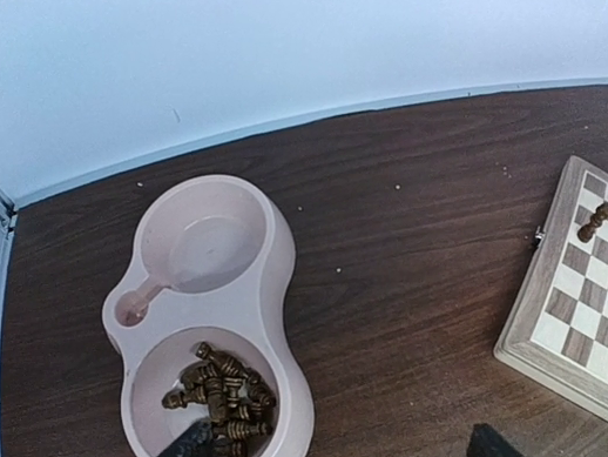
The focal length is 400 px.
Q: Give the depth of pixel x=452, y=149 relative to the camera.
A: around 45.9 cm
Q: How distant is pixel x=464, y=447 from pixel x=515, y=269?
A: around 18.6 cm
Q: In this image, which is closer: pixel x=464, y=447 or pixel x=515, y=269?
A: pixel x=464, y=447
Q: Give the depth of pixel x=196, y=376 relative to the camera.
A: around 31.0 cm
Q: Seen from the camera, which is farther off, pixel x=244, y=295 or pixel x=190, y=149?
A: pixel x=190, y=149
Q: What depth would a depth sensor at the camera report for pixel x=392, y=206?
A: around 41.7 cm
